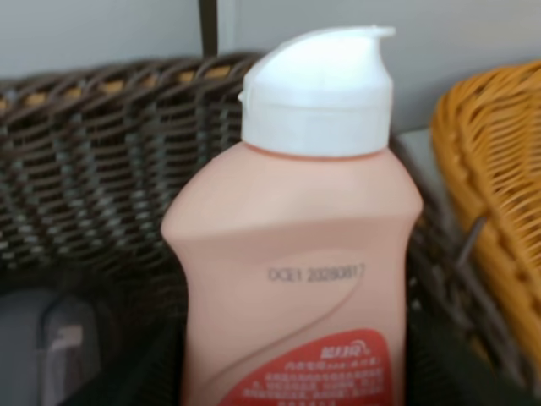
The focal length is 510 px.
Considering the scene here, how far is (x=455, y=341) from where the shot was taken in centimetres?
10.3

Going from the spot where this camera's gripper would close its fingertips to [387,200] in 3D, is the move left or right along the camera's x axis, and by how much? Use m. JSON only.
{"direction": "right", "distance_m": 0.019}

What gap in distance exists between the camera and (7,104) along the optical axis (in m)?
0.196

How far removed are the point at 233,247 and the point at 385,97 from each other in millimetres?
43

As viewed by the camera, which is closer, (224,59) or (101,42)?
(224,59)

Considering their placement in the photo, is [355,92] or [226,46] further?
[226,46]

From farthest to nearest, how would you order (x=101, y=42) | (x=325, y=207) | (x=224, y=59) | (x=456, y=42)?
(x=456, y=42)
(x=101, y=42)
(x=224, y=59)
(x=325, y=207)

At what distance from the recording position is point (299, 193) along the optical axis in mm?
101

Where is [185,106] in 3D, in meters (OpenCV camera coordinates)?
(-0.038, -0.042, 0.216)

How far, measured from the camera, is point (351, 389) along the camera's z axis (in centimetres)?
10.5

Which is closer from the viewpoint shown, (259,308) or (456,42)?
(259,308)

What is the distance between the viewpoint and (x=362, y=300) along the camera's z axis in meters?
0.105

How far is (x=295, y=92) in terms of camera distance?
102mm

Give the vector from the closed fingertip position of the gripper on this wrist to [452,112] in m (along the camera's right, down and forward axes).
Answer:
(0.097, -0.084, 0.168)

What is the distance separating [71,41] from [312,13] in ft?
0.465

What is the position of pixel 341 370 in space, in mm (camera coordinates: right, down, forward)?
(14, 33, 105)

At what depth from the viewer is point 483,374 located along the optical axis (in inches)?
3.55

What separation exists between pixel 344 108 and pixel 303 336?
1.83 inches

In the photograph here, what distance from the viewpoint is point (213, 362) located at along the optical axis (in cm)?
11.0

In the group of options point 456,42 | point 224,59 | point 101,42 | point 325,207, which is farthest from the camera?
point 456,42

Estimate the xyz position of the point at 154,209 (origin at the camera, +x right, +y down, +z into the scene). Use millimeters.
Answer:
(-59, 1, 252)

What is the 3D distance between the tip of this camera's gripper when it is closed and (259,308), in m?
0.022

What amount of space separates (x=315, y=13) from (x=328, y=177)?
243 millimetres

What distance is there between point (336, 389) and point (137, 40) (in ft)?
0.824

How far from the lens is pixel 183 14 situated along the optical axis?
0.300 meters

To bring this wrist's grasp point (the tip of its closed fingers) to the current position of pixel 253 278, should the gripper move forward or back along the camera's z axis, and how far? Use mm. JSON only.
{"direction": "back", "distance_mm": 19}
